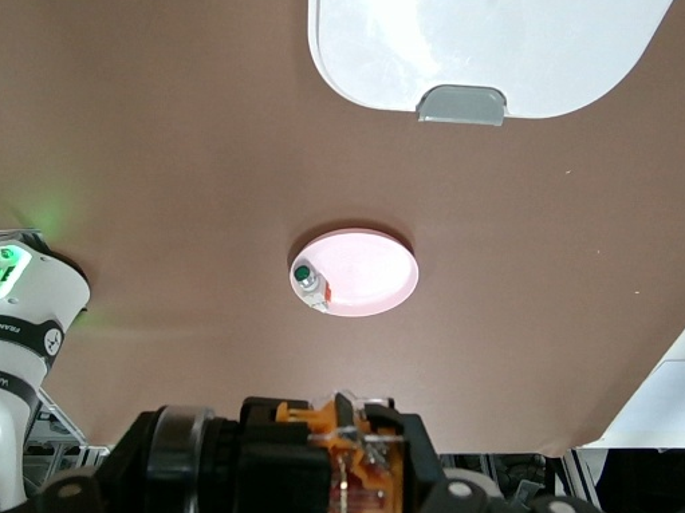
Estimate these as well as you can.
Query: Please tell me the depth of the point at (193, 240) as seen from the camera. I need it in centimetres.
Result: 71.0 centimetres
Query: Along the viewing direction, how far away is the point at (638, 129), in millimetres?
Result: 599 millimetres
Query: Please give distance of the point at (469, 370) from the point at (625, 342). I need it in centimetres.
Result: 26.6 centimetres
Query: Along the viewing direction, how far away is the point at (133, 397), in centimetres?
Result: 104.0 centimetres
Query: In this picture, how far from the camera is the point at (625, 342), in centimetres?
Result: 91.9 centimetres
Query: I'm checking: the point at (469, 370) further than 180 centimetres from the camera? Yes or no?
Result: no
